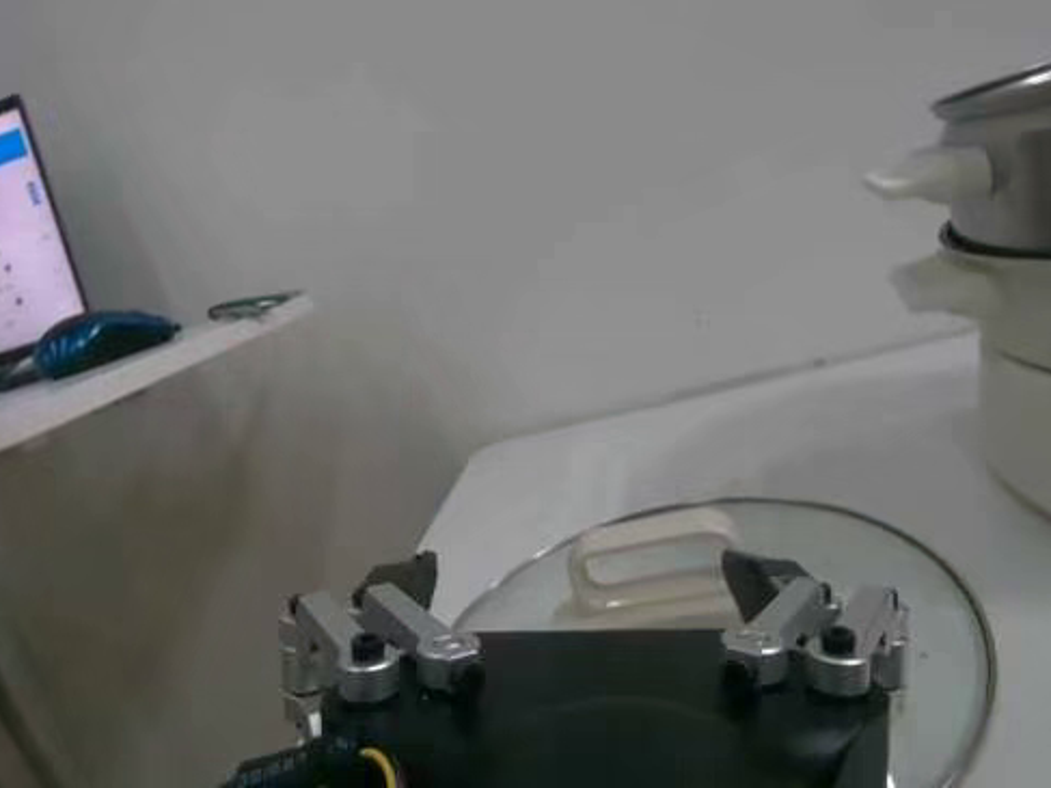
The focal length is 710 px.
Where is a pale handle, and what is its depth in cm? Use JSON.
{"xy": [942, 173], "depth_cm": 34.0}
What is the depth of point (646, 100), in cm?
64.6
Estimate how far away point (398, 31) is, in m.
0.663
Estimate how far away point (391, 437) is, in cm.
79.7
